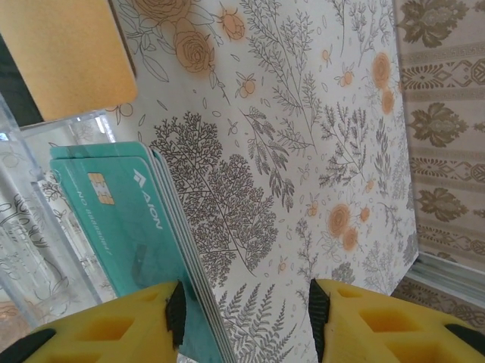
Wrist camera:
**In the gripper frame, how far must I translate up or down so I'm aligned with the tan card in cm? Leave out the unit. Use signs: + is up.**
7.0

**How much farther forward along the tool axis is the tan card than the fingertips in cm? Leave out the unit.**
0.8

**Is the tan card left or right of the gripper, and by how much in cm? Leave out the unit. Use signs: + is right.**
-4.3

